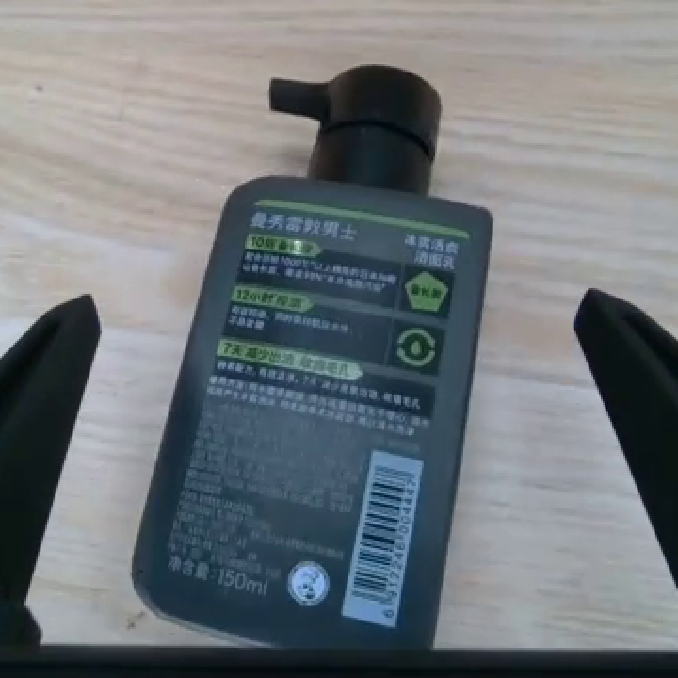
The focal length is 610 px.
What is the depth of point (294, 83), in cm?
16.8
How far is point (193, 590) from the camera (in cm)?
12.0
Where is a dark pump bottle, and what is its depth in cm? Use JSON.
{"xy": [289, 558], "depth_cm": 11.8}
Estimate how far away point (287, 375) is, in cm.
12.9
